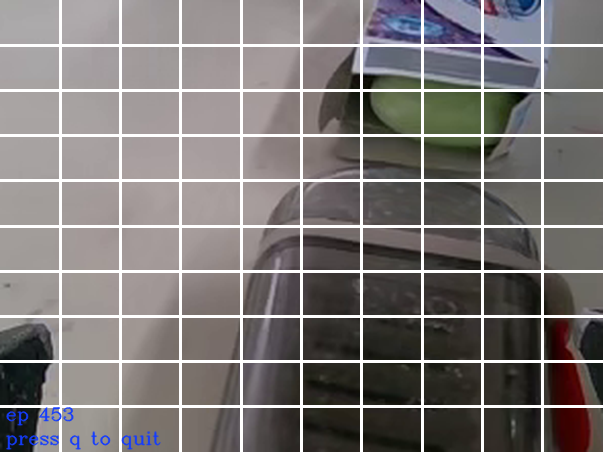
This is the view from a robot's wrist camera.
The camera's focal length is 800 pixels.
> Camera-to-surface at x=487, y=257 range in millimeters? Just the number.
168
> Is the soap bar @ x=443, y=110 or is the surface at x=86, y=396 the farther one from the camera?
soap bar @ x=443, y=110
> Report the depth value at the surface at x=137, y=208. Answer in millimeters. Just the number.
241
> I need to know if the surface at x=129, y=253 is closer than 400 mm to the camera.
Yes.
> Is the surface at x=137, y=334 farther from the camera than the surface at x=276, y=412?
Yes.
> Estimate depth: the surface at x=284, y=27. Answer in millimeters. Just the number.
336
